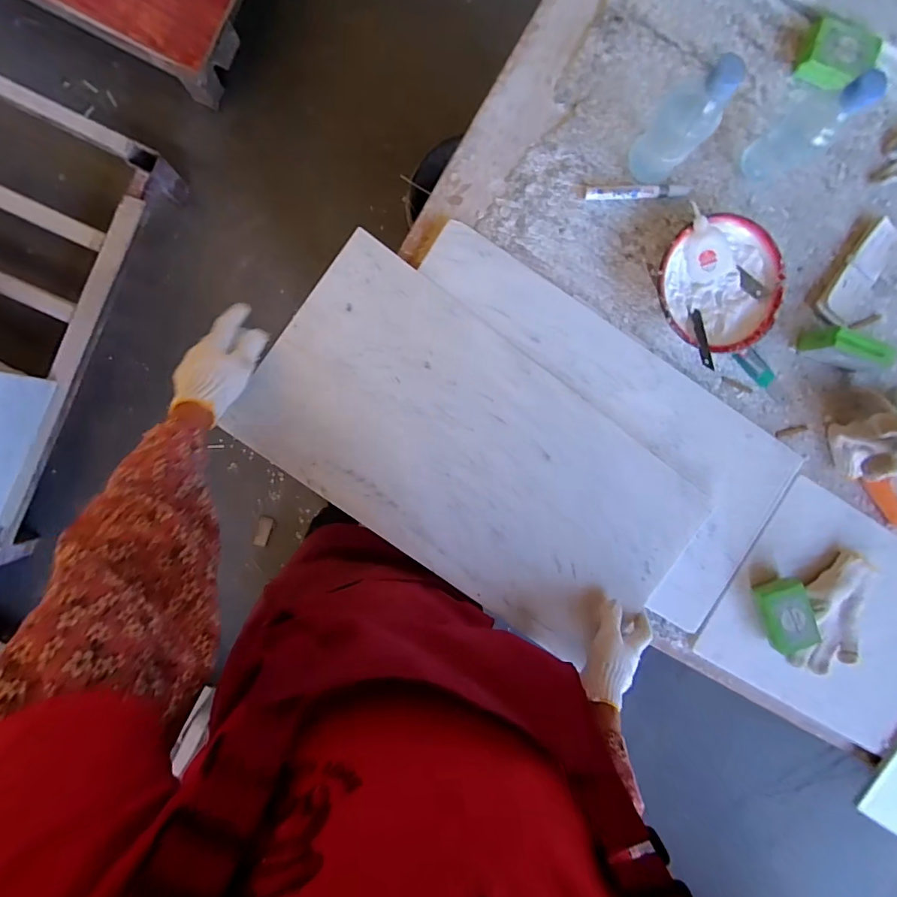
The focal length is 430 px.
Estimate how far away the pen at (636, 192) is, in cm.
58.0
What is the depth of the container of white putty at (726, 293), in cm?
57.9
